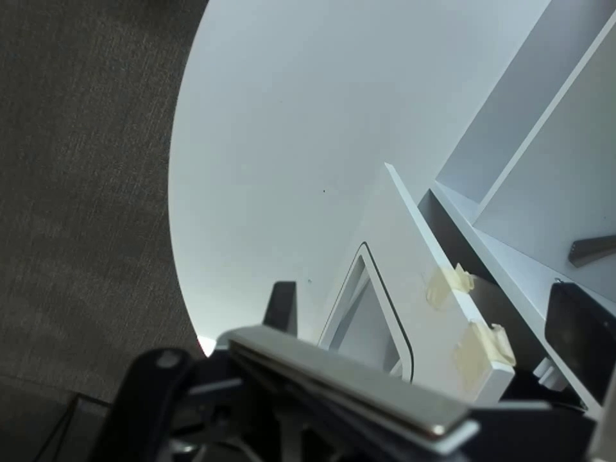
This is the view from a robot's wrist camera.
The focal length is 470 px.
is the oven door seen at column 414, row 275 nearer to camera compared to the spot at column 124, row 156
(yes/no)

yes

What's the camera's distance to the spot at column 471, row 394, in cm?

The spot at column 471, row 394 sits about 17.2 cm away.

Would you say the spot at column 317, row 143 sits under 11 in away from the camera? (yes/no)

no

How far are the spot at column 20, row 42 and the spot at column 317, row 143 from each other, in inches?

Around 40.9 in.

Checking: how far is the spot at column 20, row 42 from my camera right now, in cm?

Roughly 117.1 cm.

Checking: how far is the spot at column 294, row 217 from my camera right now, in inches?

Depth: 20.5 in.

